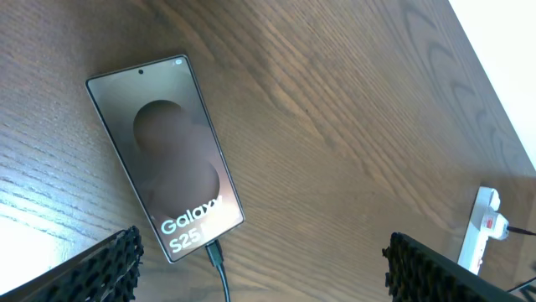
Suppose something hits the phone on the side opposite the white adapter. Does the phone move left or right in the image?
Right

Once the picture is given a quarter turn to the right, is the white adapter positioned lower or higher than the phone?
Lower

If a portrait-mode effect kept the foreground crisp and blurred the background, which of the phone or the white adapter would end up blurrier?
The white adapter

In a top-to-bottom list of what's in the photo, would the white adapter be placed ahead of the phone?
No

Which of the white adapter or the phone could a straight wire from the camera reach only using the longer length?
The white adapter

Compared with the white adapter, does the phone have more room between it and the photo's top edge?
No

